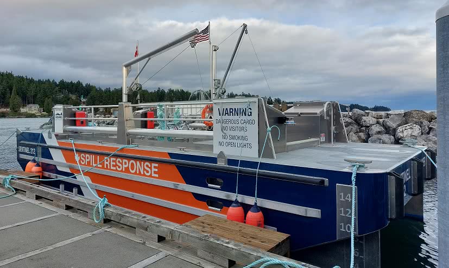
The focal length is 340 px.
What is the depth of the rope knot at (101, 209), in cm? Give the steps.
Endpoints: (105, 196), (95, 222)
Real span ≈ 35.1 cm
Span in the image = sqrt((105 - 95)^2 + (222 - 196)^2) = 28 px
Depth = focal length * real span / span in the image = 340 * 35.1 / 28 = 426.2 cm
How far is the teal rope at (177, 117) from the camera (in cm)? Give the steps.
Endpoints: (177, 107), (177, 125)
Real span ≈ 37.3 cm
Span in the image = 125 - 107 = 18 px
Depth = focal length * real span / span in the image = 340 * 37.3 / 18 = 704.6 cm
